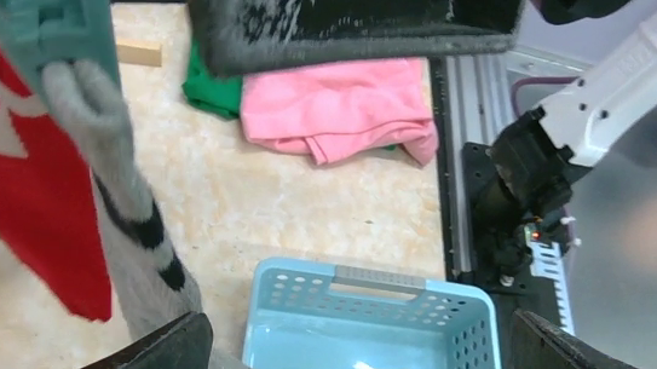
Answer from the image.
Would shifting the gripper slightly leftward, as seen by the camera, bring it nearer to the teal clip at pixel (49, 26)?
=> yes
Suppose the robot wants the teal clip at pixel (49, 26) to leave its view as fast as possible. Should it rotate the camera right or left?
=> right
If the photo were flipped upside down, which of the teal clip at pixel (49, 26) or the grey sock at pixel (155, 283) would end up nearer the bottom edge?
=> the teal clip
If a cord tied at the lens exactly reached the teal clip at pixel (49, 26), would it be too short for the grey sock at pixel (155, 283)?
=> yes
